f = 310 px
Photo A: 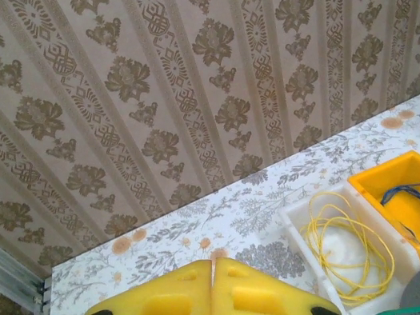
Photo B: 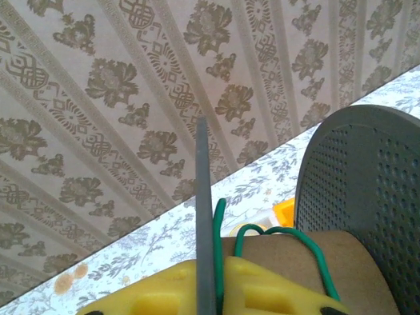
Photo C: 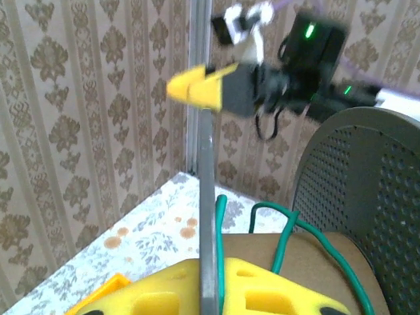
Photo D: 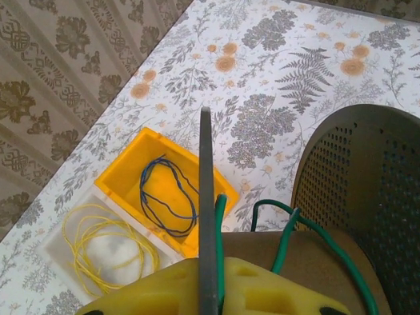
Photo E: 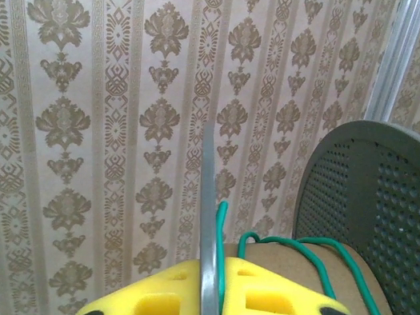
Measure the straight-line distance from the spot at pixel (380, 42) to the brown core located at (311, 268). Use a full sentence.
The straight-line distance between the spot at pixel (380, 42) and the brown core located at (311, 268) is 746 mm.
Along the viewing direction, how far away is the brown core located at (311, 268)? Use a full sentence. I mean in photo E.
Seen from the camera, the brown core located at (311, 268) lies at a depth of 118 mm.
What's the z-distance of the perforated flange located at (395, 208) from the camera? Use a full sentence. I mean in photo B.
The perforated flange located at (395, 208) has a depth from the camera of 102 mm.
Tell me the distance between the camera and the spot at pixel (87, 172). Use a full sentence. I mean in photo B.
The camera is separated from the spot at pixel (87, 172) by 472 mm.
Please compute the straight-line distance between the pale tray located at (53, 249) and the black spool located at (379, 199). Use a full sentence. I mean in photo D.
Going straight from the pale tray located at (53, 249) to the black spool located at (379, 199) covers 441 mm.
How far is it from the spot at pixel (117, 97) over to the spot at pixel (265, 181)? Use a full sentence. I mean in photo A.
The direct distance between the spot at pixel (117, 97) and the spot at pixel (265, 181) works out to 334 mm.
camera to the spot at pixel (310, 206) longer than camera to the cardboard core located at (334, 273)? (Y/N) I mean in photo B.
Y
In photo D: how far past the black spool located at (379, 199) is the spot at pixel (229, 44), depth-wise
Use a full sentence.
The distance from the camera to the spot at pixel (229, 44) exceeds that to the black spool located at (379, 199) by 535 mm.
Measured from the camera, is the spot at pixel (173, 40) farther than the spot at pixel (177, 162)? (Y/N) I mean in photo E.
N
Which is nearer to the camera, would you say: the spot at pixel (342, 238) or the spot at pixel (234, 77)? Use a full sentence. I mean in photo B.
Between the spot at pixel (342, 238) and the spot at pixel (234, 77), the one more in the foreground is the spot at pixel (342, 238).
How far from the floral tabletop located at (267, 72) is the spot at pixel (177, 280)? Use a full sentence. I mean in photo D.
The Euclidean distance from the spot at pixel (177, 280) to the floral tabletop located at (267, 72) measures 569 mm.
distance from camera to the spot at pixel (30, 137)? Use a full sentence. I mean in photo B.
Relative to the camera, the spot at pixel (30, 137) sits at a depth of 396 mm.
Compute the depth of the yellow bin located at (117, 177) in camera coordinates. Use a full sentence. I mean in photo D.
The yellow bin located at (117, 177) appears at a camera distance of 485 mm.
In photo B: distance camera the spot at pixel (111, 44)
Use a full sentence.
From where the picture was taken, the spot at pixel (111, 44) is about 362 mm away.
